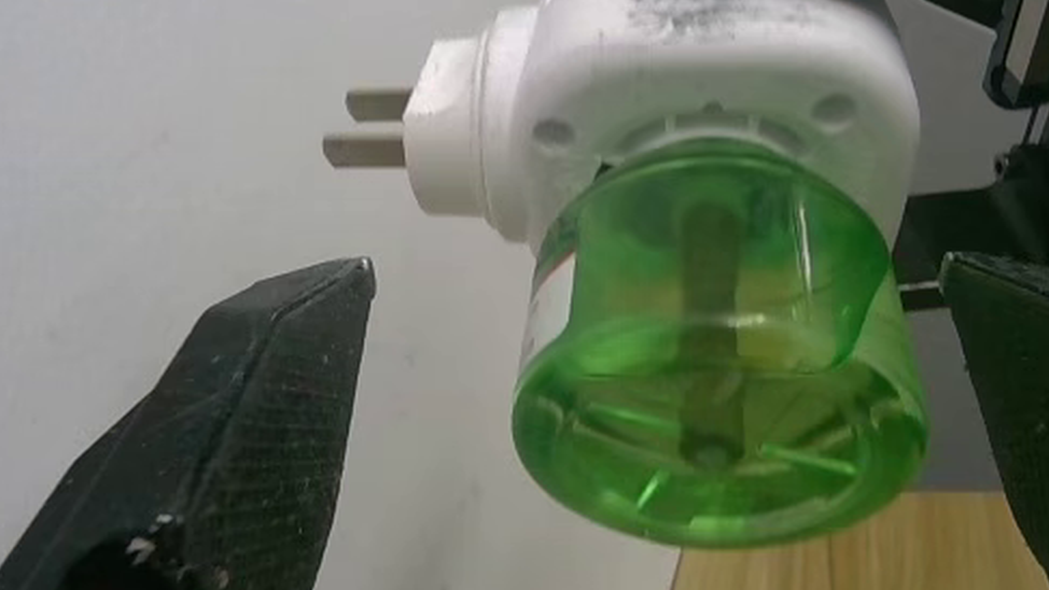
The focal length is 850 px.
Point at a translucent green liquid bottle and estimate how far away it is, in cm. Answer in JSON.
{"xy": [722, 395], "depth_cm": 8.6}
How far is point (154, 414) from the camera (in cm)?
6.9
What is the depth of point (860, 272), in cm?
8.9
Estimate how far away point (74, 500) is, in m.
0.063
